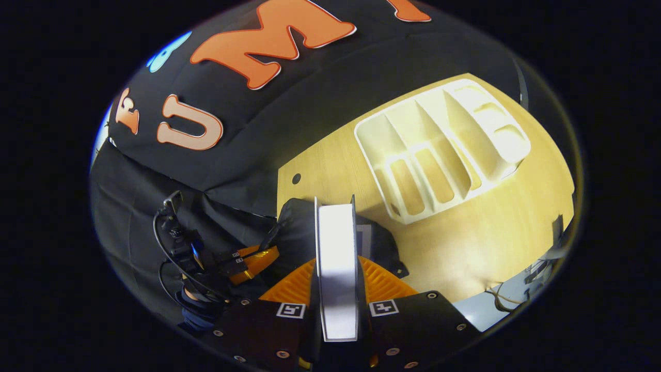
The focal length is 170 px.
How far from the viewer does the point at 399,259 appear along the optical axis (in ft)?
1.191

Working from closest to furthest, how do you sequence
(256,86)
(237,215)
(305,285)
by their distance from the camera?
(305,285) < (256,86) < (237,215)

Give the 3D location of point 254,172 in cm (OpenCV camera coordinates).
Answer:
(-41.1, -11.0, 81.4)

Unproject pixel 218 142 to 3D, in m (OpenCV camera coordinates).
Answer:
(-0.452, -0.216, 0.523)

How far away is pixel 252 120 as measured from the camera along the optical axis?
1.565ft

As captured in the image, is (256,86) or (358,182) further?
(358,182)

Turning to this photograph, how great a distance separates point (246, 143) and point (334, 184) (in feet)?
1.328

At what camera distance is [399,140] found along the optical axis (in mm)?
395

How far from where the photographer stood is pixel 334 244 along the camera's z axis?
0.133 m

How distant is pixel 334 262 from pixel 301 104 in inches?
20.93

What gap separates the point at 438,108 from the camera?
11.57 inches

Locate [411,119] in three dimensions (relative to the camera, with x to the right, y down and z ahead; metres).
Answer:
(0.193, -0.195, 0.331)

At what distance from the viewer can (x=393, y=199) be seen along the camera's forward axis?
0.420 m

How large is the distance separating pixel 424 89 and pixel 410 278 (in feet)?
2.401

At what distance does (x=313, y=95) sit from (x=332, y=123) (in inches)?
7.06

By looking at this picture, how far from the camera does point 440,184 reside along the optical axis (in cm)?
35.7

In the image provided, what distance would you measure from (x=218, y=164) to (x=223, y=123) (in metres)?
0.295

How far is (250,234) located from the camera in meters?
0.874

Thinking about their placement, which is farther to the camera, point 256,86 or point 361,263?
point 256,86

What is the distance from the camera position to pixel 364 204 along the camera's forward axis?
48.4 centimetres

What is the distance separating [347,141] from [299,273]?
0.583m

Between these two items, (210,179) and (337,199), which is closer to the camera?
(337,199)

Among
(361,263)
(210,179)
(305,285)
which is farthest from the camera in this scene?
(210,179)
